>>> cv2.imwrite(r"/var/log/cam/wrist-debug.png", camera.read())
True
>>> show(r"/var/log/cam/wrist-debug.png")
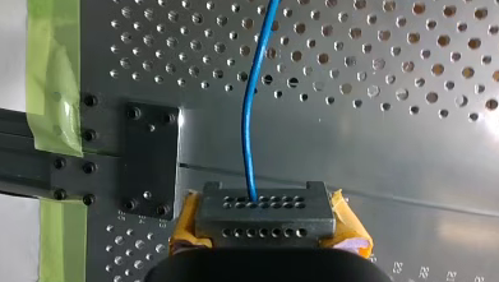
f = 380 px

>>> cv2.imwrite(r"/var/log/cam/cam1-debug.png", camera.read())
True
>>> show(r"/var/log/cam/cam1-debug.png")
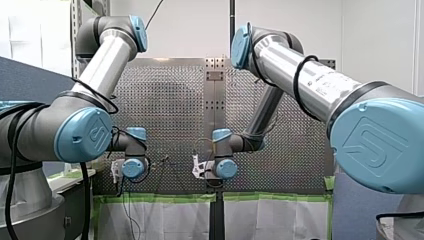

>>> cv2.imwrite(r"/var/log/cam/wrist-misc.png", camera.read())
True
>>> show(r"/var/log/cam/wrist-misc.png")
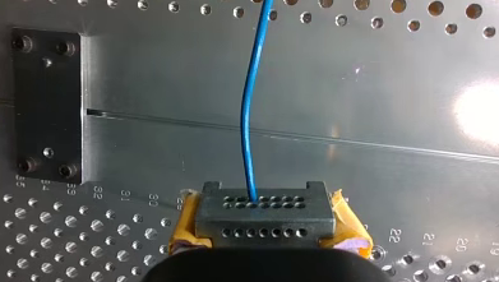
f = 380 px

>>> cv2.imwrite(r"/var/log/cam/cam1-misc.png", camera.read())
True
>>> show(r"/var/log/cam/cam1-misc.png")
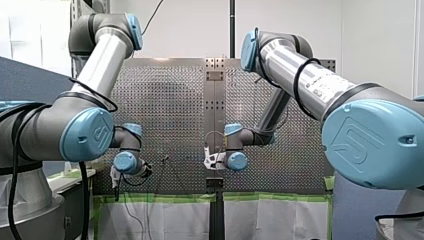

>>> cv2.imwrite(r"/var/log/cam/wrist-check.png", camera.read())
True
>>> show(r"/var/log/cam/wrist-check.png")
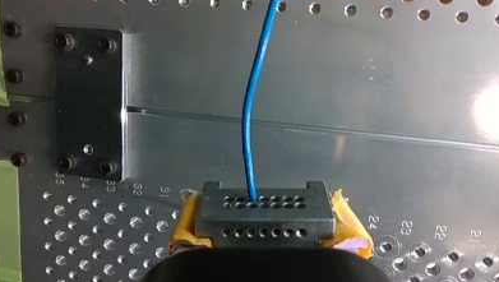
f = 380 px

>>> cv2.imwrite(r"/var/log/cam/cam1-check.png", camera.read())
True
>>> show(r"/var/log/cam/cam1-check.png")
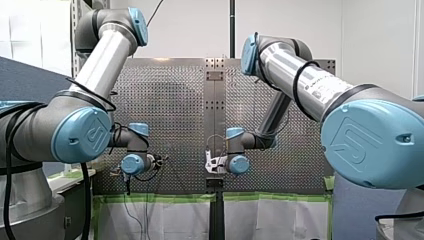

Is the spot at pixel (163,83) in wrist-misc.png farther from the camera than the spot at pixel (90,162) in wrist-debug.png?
No.

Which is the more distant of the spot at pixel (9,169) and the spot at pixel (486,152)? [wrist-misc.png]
spot at pixel (9,169)

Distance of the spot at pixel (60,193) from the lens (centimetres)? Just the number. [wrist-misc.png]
27.3

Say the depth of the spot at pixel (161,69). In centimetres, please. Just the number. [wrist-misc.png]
24.5

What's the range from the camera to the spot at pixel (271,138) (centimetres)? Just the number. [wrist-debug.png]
30.6

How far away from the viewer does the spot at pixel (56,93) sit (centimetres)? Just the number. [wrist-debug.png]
33.7

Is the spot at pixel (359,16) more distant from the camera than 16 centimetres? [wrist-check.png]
Yes.

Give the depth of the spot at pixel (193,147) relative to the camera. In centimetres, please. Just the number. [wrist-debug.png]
32.2

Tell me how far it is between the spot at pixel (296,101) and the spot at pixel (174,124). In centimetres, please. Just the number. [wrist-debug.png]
10.2

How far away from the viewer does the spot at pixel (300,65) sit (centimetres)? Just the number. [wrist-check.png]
23.3

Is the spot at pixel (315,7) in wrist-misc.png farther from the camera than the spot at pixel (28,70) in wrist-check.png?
No.

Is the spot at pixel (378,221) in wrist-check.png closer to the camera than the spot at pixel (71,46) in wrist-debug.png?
Yes.

